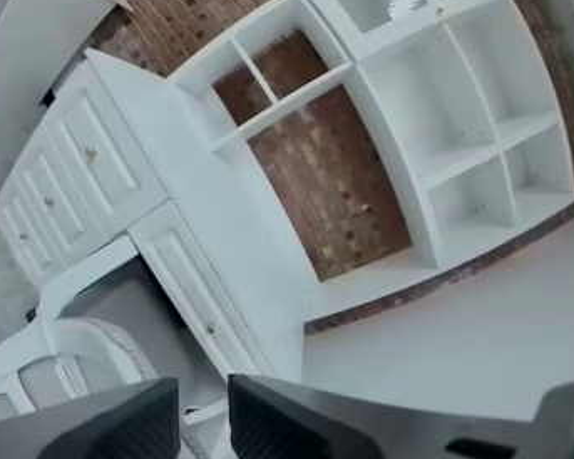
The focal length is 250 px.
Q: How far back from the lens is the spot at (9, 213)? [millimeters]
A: roughly 495 millimeters
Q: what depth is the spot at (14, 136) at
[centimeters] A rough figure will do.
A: roughly 67 centimeters
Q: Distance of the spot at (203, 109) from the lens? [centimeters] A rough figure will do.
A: roughly 88 centimeters
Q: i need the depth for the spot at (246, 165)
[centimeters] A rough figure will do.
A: roughly 95 centimeters
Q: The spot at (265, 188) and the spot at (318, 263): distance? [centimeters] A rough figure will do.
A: roughly 44 centimeters
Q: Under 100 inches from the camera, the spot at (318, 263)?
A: yes
